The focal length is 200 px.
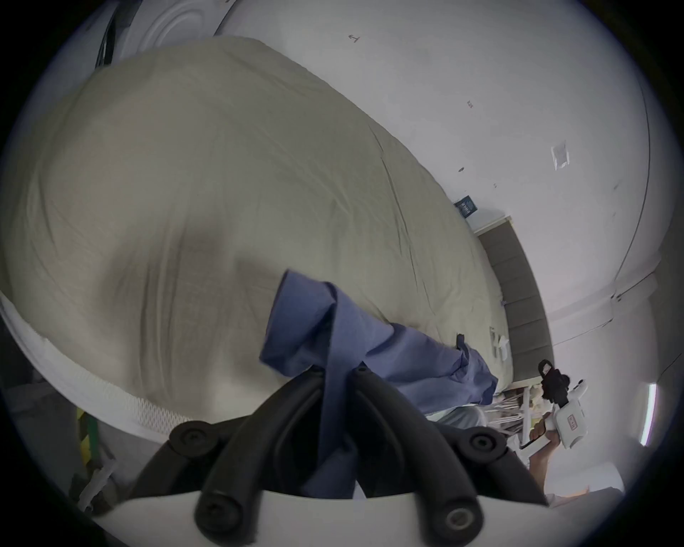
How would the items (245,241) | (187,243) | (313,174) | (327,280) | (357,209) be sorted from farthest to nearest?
(357,209) > (313,174) > (327,280) > (245,241) > (187,243)

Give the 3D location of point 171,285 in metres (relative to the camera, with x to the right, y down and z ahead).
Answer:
(-0.145, 0.009, 0.132)

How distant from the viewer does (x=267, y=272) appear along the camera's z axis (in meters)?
0.198

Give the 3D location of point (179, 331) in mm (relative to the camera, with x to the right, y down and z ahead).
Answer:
(-133, 46, 126)

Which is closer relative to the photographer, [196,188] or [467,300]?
[196,188]

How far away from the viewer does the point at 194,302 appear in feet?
0.465

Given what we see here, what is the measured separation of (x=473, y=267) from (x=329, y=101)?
2.935 ft

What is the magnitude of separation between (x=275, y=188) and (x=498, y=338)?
114.1 cm

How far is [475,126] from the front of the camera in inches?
29.96

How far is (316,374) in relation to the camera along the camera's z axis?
0.288 feet

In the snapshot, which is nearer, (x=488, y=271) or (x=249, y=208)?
(x=249, y=208)

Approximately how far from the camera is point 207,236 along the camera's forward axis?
0.544 feet

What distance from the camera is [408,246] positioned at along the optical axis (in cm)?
42.1

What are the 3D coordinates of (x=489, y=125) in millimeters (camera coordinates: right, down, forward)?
(827, -839, 726)

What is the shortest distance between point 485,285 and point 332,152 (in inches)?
38.29

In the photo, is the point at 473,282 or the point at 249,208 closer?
the point at 249,208

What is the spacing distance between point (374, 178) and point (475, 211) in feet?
4.181

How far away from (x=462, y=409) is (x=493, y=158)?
53.07 inches

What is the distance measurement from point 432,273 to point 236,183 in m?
0.439

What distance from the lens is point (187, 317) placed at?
134 millimetres

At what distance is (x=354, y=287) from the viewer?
0.270m

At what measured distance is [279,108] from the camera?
0.313 m

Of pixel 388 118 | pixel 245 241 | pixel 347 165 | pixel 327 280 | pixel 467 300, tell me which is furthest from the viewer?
pixel 388 118
